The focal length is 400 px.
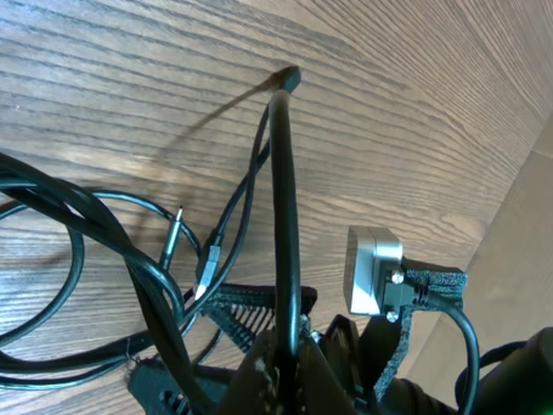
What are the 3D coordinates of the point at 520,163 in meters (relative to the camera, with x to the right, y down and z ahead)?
(0.458, -0.082, 0.719)

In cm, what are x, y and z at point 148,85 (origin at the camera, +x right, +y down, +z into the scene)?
(-7.0, -6.7, 21.9)

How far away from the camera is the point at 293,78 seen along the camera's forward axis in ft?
0.91

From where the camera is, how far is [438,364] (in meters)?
0.80

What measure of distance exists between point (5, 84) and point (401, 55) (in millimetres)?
299

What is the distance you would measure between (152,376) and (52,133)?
12.7cm

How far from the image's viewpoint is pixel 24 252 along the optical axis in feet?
0.71

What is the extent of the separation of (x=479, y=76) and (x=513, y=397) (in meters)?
0.40

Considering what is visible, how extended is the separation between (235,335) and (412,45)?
0.954ft

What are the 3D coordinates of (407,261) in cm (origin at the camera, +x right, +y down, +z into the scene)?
(6.6, 2.7, 19.5)

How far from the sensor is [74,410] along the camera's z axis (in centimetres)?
28.8

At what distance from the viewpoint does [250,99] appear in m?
0.27

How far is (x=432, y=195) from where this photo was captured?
520mm

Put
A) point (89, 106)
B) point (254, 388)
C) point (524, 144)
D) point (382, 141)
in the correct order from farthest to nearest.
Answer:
point (524, 144)
point (382, 141)
point (89, 106)
point (254, 388)

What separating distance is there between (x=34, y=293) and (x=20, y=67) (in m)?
0.12

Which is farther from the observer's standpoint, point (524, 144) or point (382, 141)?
point (524, 144)

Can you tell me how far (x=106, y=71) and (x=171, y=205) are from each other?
9.2cm

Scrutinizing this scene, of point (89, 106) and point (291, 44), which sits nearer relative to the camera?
point (89, 106)

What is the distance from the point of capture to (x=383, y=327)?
19.3 cm

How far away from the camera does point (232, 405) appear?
0.06 meters

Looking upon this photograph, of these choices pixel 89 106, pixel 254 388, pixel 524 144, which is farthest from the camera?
pixel 524 144

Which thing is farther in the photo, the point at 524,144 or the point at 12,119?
the point at 524,144

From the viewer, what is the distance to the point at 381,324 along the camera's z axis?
0.20 metres
